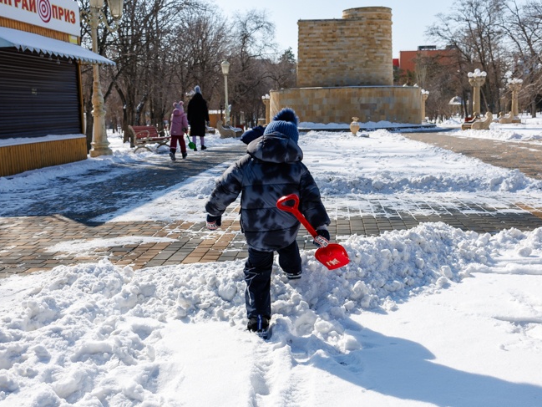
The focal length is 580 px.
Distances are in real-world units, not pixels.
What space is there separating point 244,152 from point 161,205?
1040 centimetres

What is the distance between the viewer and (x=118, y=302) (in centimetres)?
406

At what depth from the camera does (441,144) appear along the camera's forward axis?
762 inches

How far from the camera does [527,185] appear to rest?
30.1 feet

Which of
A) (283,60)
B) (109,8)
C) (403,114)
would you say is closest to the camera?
(109,8)

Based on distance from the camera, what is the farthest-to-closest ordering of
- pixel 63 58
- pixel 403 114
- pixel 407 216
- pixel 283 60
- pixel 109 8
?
pixel 283 60 → pixel 403 114 → pixel 109 8 → pixel 63 58 → pixel 407 216

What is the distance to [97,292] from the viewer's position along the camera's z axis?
4270mm

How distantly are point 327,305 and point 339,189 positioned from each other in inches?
222

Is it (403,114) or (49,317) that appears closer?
(49,317)

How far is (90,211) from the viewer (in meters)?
8.31

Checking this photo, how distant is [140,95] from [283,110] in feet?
108

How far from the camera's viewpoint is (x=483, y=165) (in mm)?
11942

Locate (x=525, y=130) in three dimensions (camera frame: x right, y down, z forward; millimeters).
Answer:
(12558, -3581, 28391)

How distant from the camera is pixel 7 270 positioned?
5.28 metres

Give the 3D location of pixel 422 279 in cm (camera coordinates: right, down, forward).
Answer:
(121, 61, 463)

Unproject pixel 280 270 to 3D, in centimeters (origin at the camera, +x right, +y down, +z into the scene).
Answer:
(7, 50, 432)

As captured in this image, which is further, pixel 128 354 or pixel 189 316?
pixel 189 316

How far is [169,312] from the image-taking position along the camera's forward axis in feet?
13.2

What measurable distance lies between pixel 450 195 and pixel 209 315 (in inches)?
233

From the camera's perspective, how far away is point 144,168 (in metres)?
14.0

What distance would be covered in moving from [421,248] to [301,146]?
1539 centimetres

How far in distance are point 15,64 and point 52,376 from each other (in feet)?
38.3

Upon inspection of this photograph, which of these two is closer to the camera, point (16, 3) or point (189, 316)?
point (189, 316)
